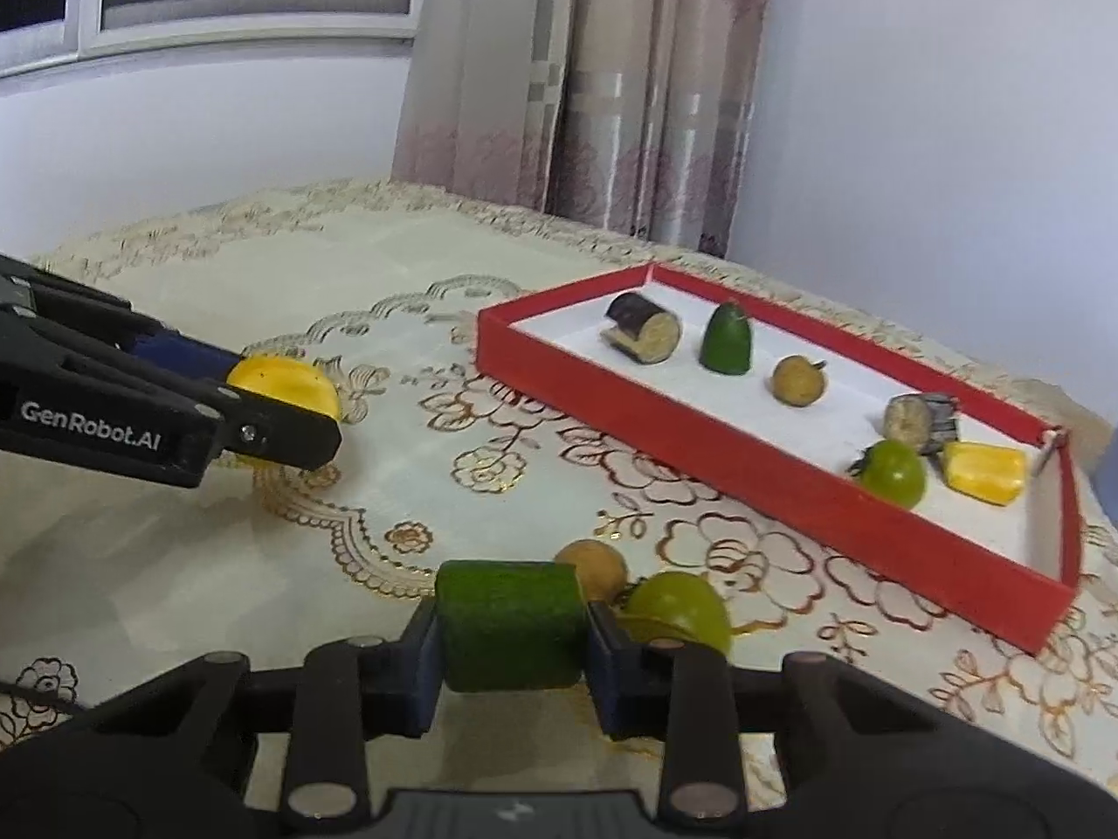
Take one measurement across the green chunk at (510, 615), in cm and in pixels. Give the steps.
Actual size ≈ 2.8 cm
Edge pixels: (508, 562), (515, 691)
Size in pixels = √((515 - 508)² + (691 - 562)²) = 129 px
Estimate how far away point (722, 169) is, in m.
1.187
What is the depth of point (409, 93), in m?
0.941
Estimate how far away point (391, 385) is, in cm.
33.2
